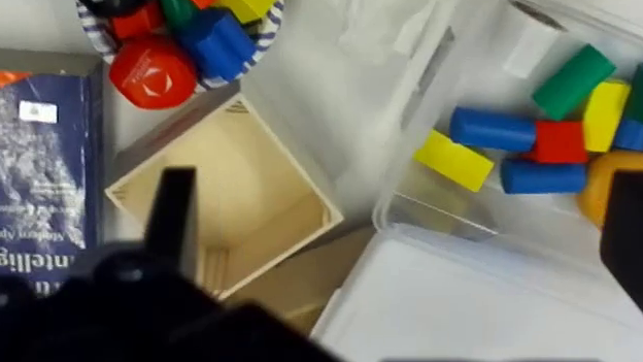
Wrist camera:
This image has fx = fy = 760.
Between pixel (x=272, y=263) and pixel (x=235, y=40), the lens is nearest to pixel (x=235, y=40).
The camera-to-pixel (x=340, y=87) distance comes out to 61.8 centimeters.
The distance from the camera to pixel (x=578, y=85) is 61.1 centimeters.
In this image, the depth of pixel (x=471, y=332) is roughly 66.0 centimeters.
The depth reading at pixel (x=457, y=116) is 61.1 centimeters.
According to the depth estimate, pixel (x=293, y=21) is 57.7 centimeters from the camera.
